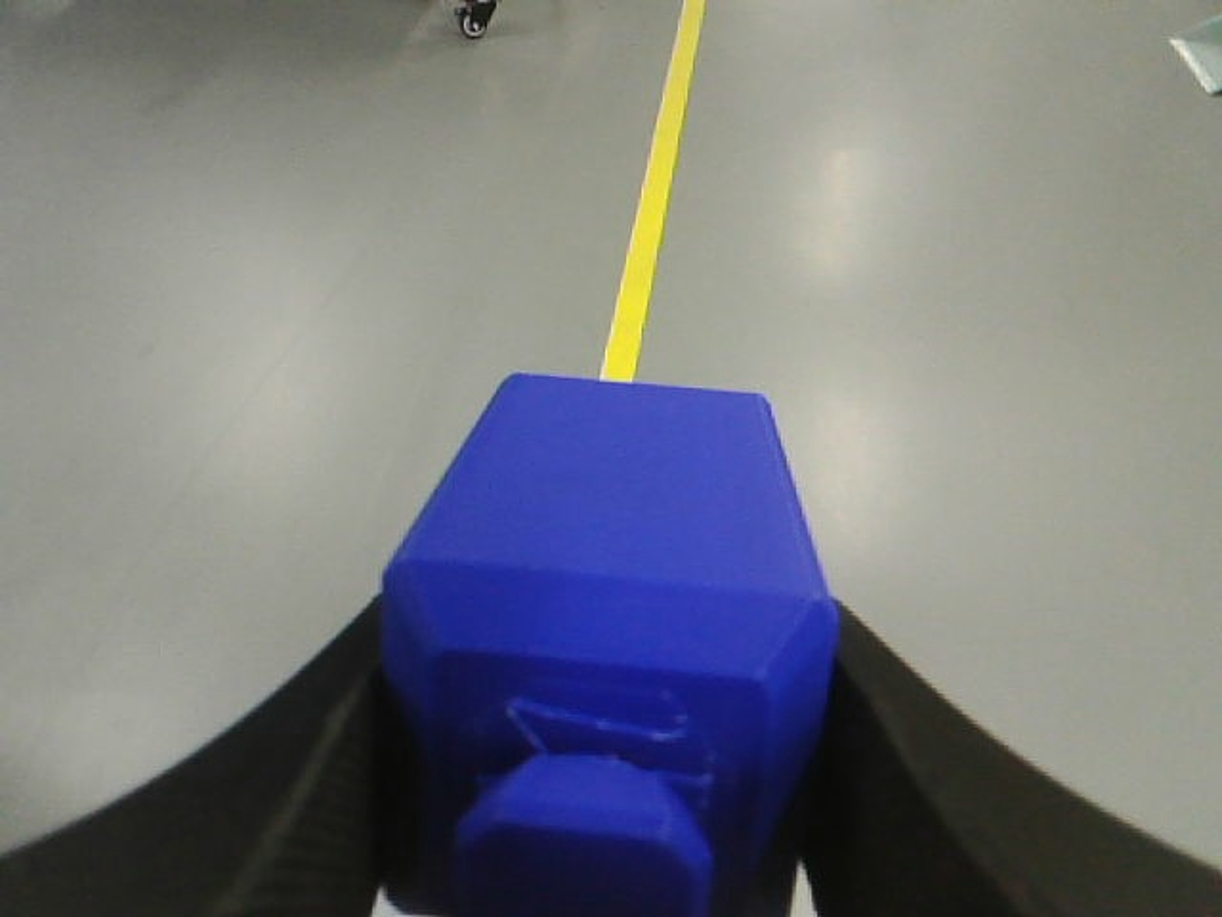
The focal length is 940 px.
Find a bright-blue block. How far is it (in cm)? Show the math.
Location: (604, 591)
Edges: (384, 646), (833, 646)
Size in pixels = 833 - 384 = 449 px
Physical size ~ 4.8 cm
Depth = focal length * physical size / size in pixels = 940 * 4.8 / 449 = 10.0 cm
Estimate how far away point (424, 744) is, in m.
0.10
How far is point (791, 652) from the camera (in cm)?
9.6
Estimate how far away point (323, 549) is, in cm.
132.1
